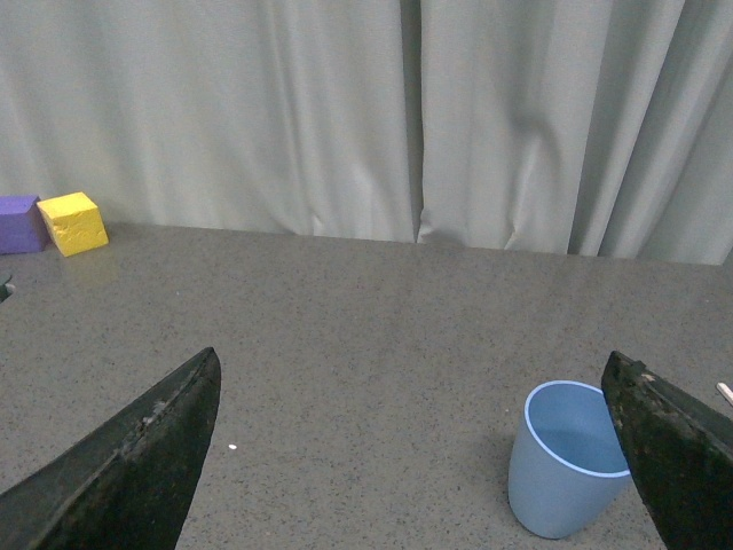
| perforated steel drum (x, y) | No perforated steel drum in view |
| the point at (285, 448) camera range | 388 mm |
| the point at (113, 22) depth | 554 mm |
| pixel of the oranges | Oranges not visible |
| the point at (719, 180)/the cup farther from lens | The point at (719, 180) |
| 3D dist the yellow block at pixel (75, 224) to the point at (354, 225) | 386 mm |
